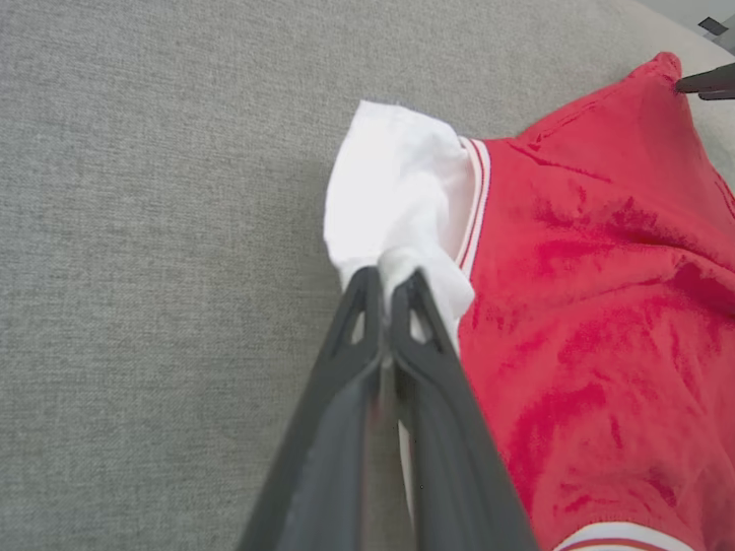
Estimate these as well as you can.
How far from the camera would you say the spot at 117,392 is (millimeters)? 157 mm.
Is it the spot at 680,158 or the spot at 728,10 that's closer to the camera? The spot at 680,158.
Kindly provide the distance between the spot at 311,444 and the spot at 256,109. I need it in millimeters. 171 mm.
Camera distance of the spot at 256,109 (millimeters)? 205 mm.
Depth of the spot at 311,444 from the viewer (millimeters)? 66 mm.
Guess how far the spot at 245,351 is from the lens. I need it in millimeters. 179 mm.
